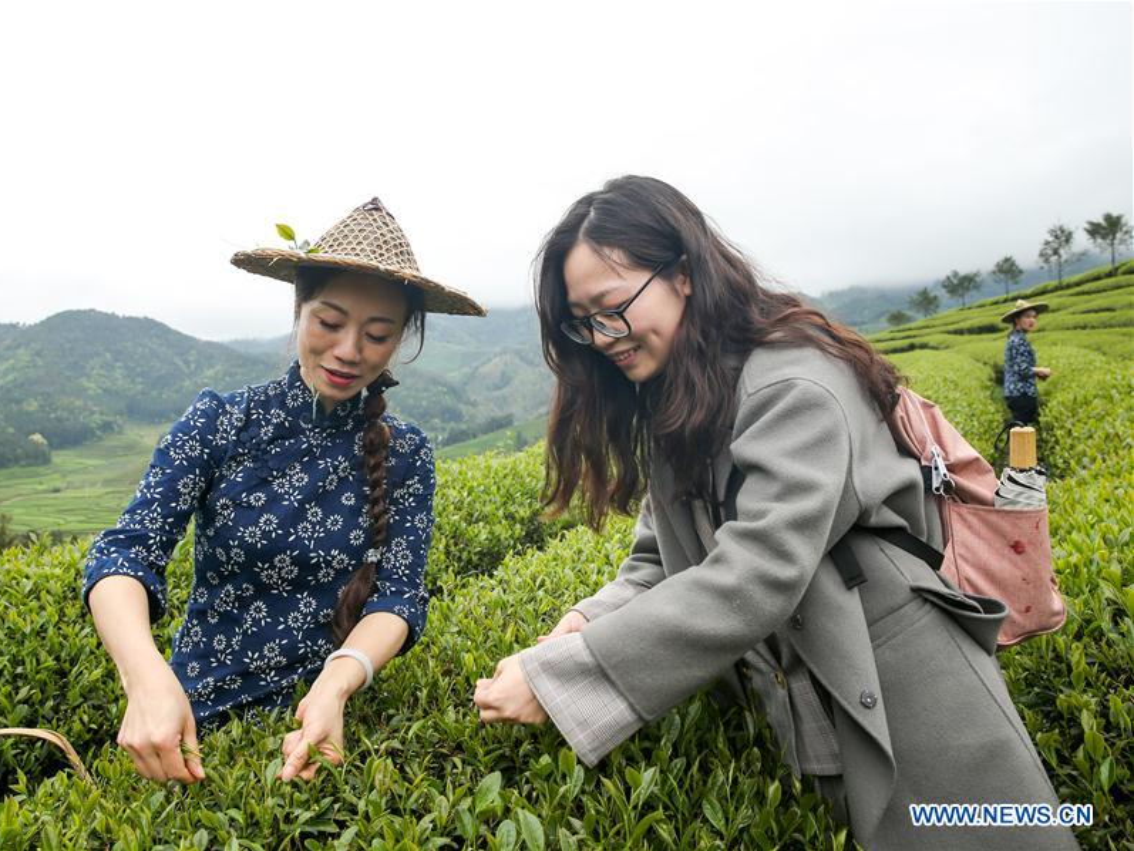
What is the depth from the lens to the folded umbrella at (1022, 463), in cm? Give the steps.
Opposite edges: (1021, 426), (1020, 509)
Real size parallel to the image plane ~ 19.7 cm
Size in the image = sqrt((1021 - 1020)**2 + (509 - 426)**2) = 83 px
Focal length ~ 660 px
Distance from the camera = focal length * real size / size in the image = 660 * 19.7 / 83 = 156.7 cm
